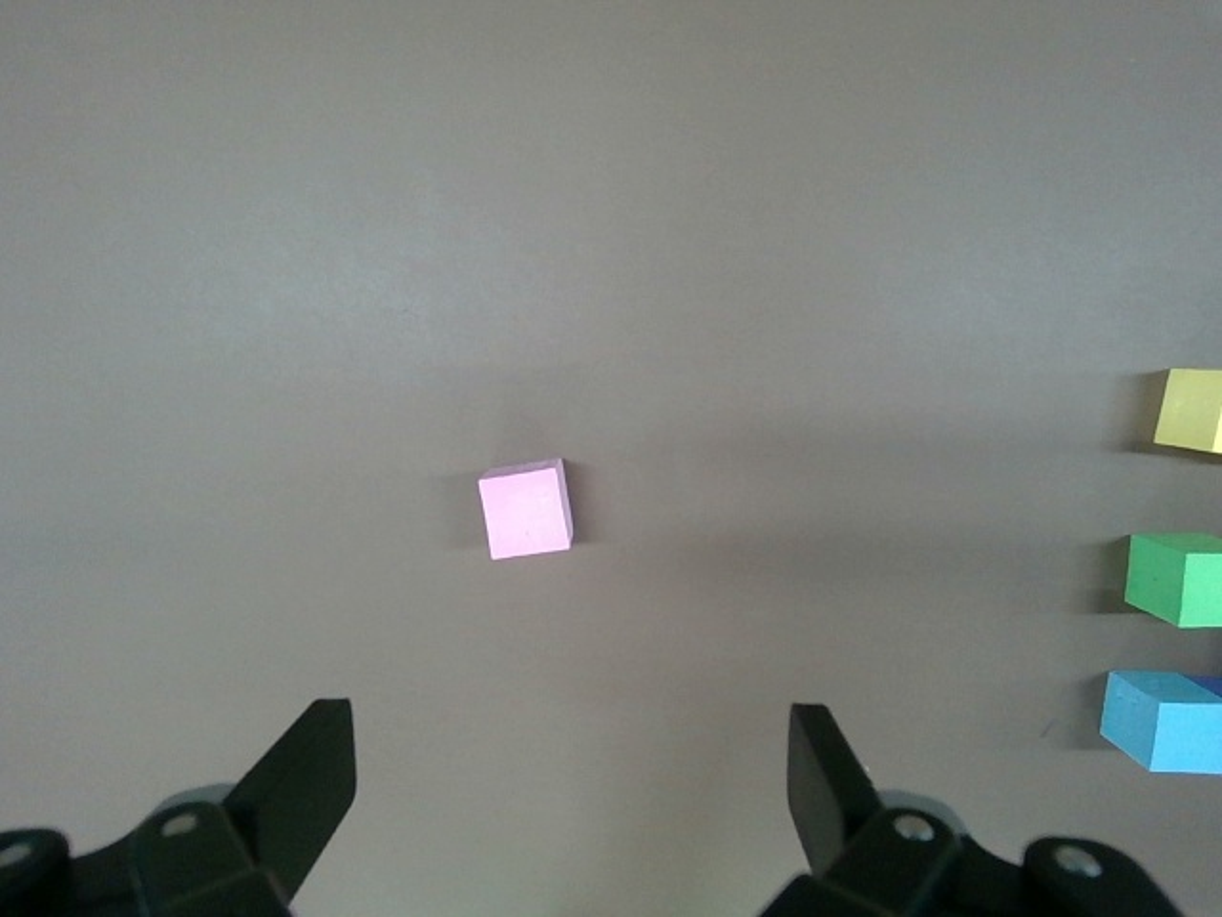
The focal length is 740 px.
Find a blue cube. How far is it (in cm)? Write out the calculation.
Position in the image: (1165, 719)
Edge pixels: (1160, 673), (1160, 772)
Apparent span = 772 - 673 = 99 px
True span ~ 8.2 cm
Distance from the camera = focal length * true span / apparent span = 740 * 8.2 / 99 = 61.3 cm
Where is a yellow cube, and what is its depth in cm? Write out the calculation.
Position in the image: (1188, 409)
Edge pixels: (1186, 369), (1186, 449)
Apparent span = 449 - 369 = 80 px
True span ~ 6.4 cm
Distance from the camera = focal length * true span / apparent span = 740 * 6.4 / 80 = 59.2 cm
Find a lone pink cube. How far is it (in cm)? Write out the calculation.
Position in the image: (526, 511)
Edge pixels: (519, 466), (534, 555)
Apparent span = sqrt((534 - 519)**2 + (555 - 466)**2) = 90 px
True span ~ 6.8 cm
Distance from the camera = focal length * true span / apparent span = 740 * 6.8 / 90 = 55.9 cm
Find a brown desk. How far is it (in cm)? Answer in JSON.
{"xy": [611, 230], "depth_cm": 57.9}
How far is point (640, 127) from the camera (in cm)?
56.8
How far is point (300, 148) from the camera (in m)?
0.567
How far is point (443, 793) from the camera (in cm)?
64.7
